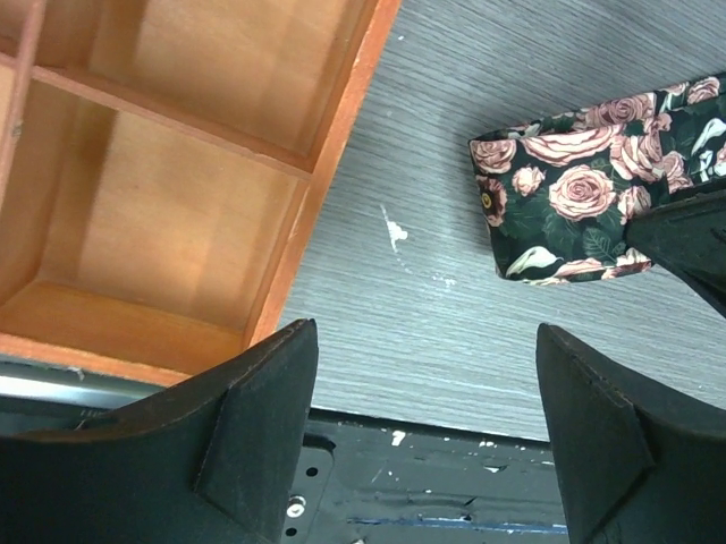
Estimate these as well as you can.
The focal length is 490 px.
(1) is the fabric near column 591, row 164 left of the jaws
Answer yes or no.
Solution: No
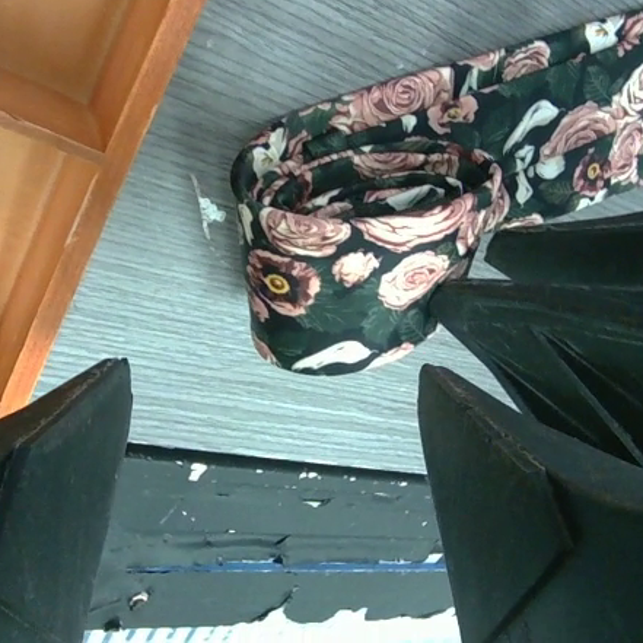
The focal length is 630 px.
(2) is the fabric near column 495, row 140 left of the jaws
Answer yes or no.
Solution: No
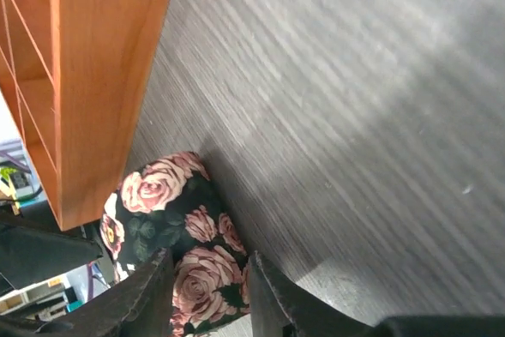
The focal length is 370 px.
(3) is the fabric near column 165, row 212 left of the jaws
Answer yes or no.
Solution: Yes
